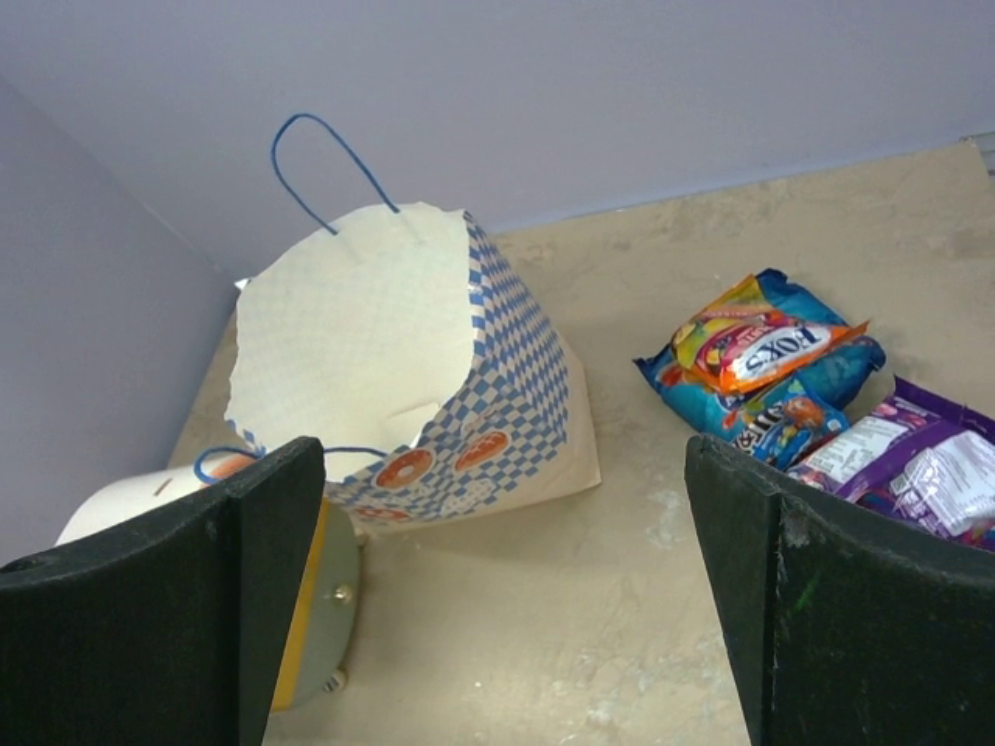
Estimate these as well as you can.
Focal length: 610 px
- tool tip to the purple snack packet along axis: 13 centimetres
- lateral move to align with the purple snack packet: 28 centimetres right
